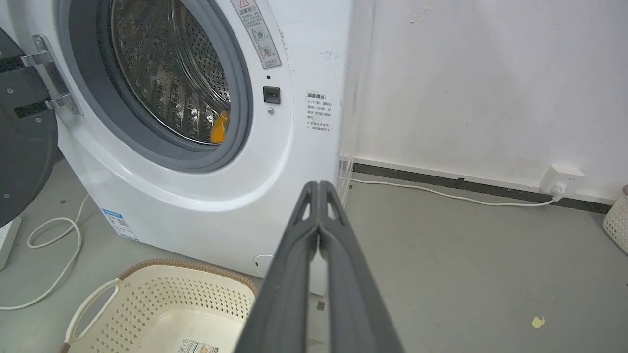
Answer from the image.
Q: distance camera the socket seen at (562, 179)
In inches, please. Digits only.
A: 29.5
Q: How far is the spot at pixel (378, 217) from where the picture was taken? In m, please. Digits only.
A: 0.781
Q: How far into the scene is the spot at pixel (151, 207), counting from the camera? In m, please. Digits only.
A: 0.528
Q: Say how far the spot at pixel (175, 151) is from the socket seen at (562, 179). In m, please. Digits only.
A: 1.129
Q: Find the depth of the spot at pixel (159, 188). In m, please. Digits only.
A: 0.507
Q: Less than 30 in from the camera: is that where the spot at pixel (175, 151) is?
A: Yes
